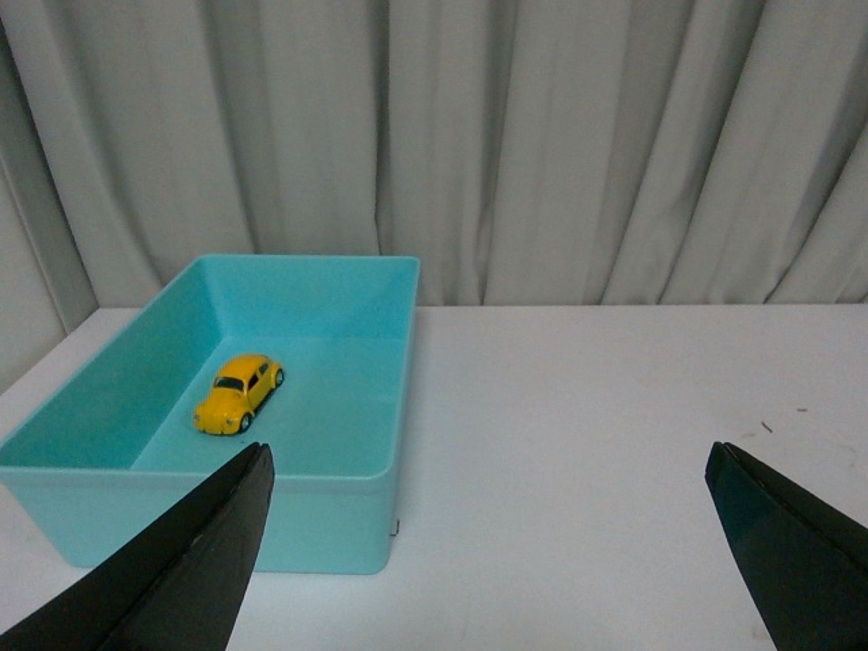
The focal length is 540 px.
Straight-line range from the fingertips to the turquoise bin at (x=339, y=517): 240 millimeters.
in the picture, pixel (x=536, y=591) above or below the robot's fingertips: Below.
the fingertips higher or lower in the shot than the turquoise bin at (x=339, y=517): Higher.
